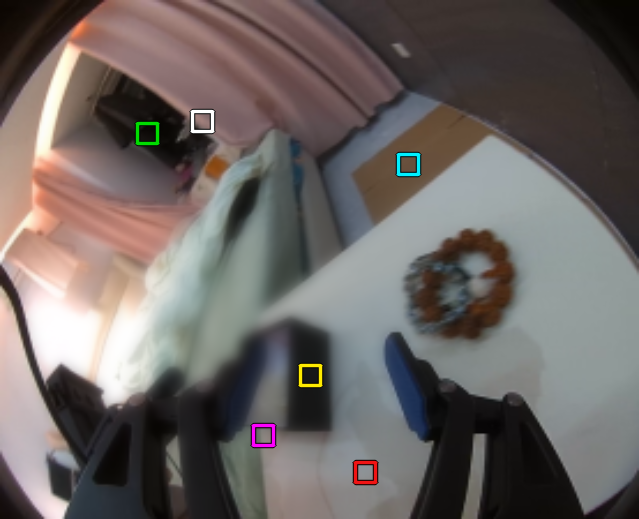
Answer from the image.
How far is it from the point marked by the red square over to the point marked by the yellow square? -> Around 11.1 centimetres, point to point.
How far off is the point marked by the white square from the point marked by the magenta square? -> About 151.4 centimetres, straight-line.
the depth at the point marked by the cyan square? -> The point marked by the cyan square sits about 97.1 centimetres away.
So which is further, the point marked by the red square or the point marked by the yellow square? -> The farther one is the point marked by the yellow square.
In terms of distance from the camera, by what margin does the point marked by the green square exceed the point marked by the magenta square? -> The point marked by the green square sits 116.3 centimetres further back.
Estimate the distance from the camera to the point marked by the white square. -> Estimated at 109.9 centimetres.
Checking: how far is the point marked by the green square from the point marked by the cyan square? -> That's roughly 205.5 centimetres.
